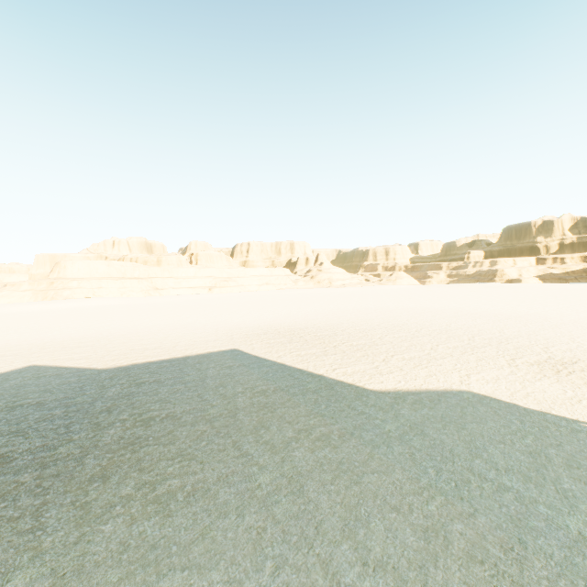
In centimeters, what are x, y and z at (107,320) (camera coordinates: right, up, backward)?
(-2063, -300, -3259)

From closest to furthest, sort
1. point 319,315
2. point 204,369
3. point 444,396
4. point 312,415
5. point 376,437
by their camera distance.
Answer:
point 376,437, point 312,415, point 444,396, point 204,369, point 319,315

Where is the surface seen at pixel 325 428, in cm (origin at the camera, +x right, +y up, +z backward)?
(85, -363, -787)

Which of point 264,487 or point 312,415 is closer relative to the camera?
point 264,487

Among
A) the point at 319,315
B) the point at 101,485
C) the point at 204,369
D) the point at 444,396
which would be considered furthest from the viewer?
the point at 319,315

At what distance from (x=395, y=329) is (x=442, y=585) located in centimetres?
1893

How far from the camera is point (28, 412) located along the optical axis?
31.1 ft

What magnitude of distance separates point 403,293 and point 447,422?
58.1 metres

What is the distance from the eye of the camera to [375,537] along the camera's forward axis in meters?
4.56

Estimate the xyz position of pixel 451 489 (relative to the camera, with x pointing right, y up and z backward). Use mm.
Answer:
(2975, -3683, -5520)

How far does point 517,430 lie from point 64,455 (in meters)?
11.2

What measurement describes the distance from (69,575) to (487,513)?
646cm

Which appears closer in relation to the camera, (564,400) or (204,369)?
(564,400)

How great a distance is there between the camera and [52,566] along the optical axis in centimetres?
424

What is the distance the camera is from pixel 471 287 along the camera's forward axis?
7819cm

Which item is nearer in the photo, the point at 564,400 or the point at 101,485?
the point at 101,485

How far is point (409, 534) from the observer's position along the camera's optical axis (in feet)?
15.1

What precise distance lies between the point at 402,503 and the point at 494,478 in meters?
2.11

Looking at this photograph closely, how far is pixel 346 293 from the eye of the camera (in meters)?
69.0

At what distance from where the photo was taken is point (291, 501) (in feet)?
17.5

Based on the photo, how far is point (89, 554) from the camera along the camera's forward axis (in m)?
4.41

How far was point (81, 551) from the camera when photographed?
4.46m

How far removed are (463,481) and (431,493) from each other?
0.83 m
